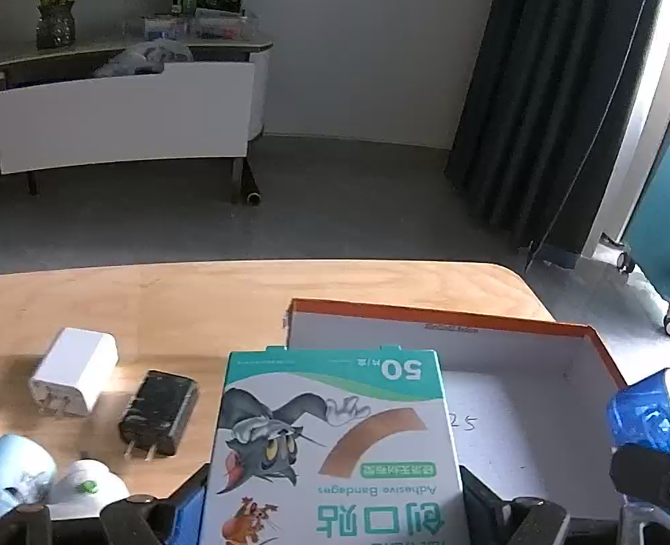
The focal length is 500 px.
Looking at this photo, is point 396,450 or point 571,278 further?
point 571,278

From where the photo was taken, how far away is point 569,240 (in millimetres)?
1214

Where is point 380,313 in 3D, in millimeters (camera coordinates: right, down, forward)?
(28, 25, 311)

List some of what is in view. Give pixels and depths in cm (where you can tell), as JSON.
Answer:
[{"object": "open orange-rimmed cardboard box", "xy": [513, 439], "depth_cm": 29.1}, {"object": "pale blue cup", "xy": [15, 479], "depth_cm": 17.9}, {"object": "black plug adapter", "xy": [156, 411], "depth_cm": 24.9}, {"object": "blue tin", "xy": [648, 411]}, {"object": "white-and-green adhesive bandage box", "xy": [331, 473], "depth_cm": 11.6}, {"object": "wooden table", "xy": [68, 303], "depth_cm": 34.2}]

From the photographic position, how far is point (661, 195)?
48.69 inches

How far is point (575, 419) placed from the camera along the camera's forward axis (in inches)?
12.30

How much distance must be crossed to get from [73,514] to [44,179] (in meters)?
1.392

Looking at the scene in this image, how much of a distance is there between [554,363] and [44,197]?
1311mm

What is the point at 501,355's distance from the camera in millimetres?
333

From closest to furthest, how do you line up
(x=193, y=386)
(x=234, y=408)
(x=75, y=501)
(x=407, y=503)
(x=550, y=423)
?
(x=407, y=503), (x=234, y=408), (x=75, y=501), (x=193, y=386), (x=550, y=423)

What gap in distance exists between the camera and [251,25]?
3.741 feet

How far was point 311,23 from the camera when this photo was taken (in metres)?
1.348

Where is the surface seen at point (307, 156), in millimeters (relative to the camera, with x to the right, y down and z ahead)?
(-86, -374, 1584)

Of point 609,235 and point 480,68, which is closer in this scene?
point 480,68

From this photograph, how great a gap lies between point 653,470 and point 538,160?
3.933 ft

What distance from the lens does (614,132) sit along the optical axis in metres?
1.047

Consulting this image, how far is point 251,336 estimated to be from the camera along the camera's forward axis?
1.115ft

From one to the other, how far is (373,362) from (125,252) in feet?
3.330
